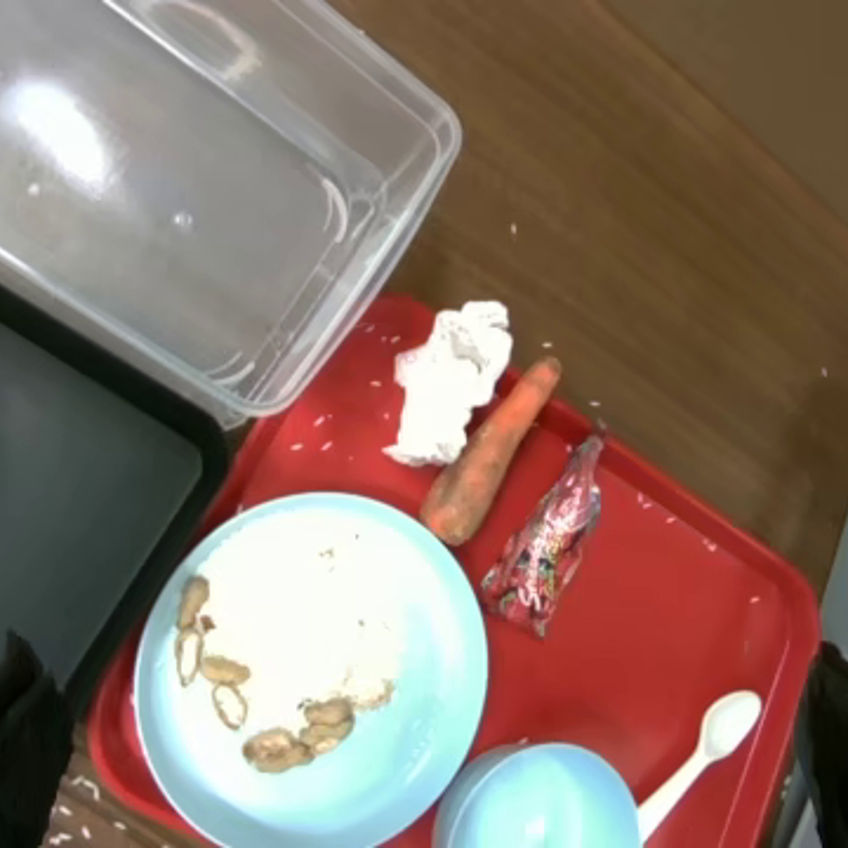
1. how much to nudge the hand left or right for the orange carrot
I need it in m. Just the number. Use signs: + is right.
0.017
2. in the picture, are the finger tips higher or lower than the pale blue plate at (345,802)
higher
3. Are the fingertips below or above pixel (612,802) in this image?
above
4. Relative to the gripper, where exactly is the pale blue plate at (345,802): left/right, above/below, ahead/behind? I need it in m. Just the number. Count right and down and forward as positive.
[-0.046, 0.282, 0.202]
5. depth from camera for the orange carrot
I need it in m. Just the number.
0.423
